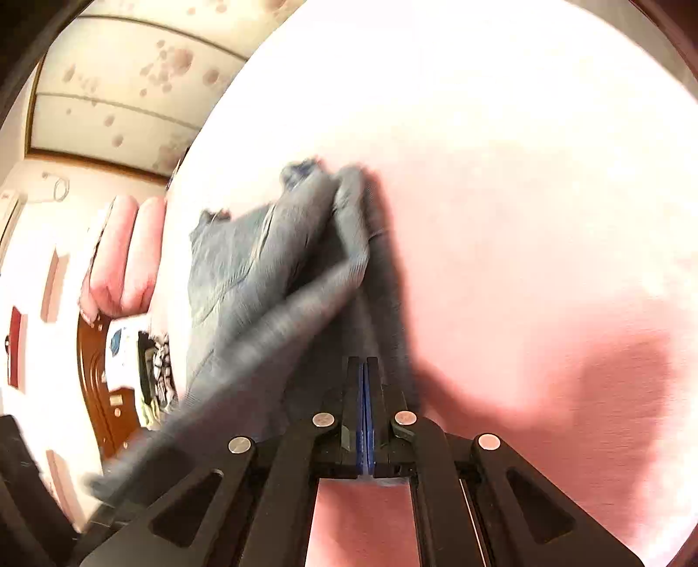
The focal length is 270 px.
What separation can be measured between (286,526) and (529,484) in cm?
5.8

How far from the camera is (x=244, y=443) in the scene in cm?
6.4

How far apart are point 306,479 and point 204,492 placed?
0.028m

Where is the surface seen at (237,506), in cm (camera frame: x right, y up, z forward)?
(-2.8, -4.9, 4.5)

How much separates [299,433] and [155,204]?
1920 mm

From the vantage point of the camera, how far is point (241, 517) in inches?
1.71

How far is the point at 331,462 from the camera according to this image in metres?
0.063

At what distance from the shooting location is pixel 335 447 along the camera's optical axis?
6.9 cm

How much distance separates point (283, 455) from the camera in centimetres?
6.1

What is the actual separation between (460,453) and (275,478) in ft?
0.168

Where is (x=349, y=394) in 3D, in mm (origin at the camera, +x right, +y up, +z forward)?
(-3, -33, 92)

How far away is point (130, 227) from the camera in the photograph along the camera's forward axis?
117.6 cm

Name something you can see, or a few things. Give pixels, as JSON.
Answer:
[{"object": "jeans", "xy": [244, 261]}, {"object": "sheet", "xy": [523, 174]}, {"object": "brown headboard", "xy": [96, 370]}]

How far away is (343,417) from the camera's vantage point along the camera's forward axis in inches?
3.18

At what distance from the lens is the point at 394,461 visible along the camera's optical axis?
0.206ft
